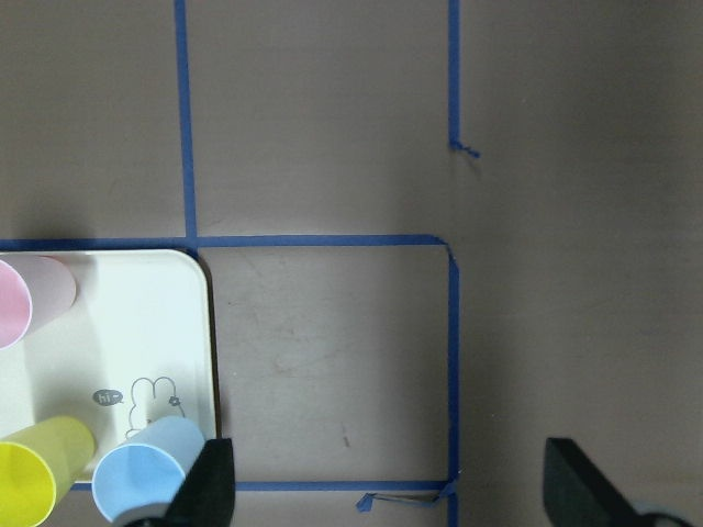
From the viewpoint of this photo, pixel (x=438, y=335) is 47 cm away.
The 3D distance between pixel (x=620, y=392) and pixel (x=132, y=479) comes to 45 cm.
From the viewpoint of this photo, pixel (x=63, y=295) is 44 cm away.
In camera coordinates, pixel (x=62, y=394) has a depth of 48 cm.
